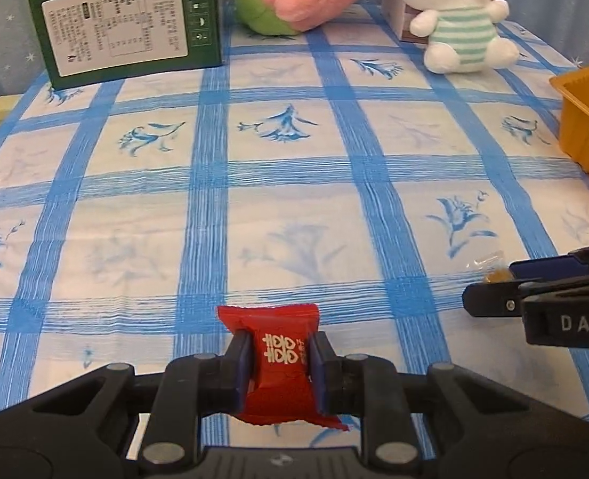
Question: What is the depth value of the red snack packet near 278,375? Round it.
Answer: 0.14 m

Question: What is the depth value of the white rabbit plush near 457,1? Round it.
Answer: 0.34 m

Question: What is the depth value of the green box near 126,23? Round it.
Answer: 0.34 m

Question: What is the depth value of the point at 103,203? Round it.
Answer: 0.27 m

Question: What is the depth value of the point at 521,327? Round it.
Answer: 0.21 m

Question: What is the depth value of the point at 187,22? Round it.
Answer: 0.35 m

